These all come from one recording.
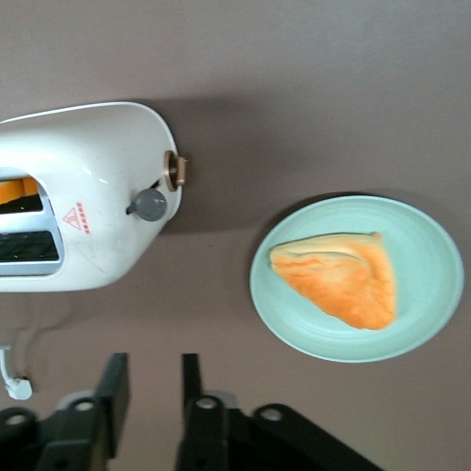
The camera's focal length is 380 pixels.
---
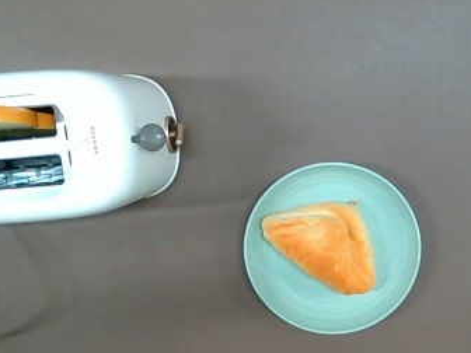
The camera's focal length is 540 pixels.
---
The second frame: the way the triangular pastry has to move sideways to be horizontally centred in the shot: left.
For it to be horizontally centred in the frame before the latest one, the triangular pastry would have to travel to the left.
